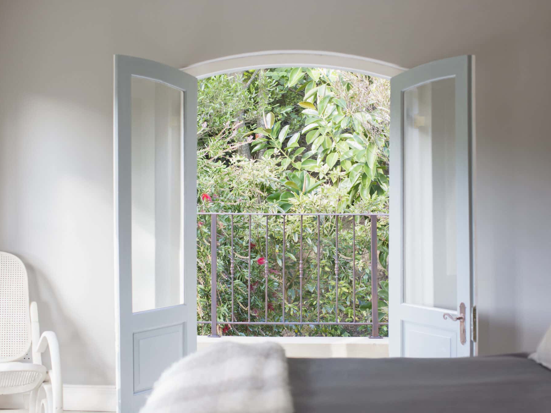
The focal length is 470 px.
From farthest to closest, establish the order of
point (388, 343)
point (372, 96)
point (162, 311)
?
point (372, 96)
point (388, 343)
point (162, 311)

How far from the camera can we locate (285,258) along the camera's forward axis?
15.7ft

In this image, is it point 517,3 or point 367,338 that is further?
point 367,338

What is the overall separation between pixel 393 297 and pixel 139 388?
1.48 meters

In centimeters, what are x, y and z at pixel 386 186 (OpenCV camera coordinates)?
(109, -19, 460)

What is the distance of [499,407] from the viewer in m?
1.10

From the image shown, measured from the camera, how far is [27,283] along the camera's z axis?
109 inches

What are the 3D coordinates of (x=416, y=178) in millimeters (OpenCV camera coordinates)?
(801, -160, 2653)

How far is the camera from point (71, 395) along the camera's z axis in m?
2.89

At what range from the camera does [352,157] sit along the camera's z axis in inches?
192

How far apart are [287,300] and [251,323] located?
81cm

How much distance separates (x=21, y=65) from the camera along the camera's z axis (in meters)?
2.91

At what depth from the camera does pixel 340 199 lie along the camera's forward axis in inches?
192

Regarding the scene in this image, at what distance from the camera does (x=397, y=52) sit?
2.79 m

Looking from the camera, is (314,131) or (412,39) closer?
(412,39)

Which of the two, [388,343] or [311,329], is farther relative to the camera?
[311,329]

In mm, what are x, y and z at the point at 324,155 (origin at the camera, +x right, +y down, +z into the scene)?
(524, -548, 4993)

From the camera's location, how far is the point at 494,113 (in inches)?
106

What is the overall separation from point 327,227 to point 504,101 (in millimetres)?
2424

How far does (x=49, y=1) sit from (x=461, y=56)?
2428 mm

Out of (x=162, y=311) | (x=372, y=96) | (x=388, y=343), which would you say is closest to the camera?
(x=162, y=311)

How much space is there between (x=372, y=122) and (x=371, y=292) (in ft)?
5.50

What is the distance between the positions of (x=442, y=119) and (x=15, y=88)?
2.54 m
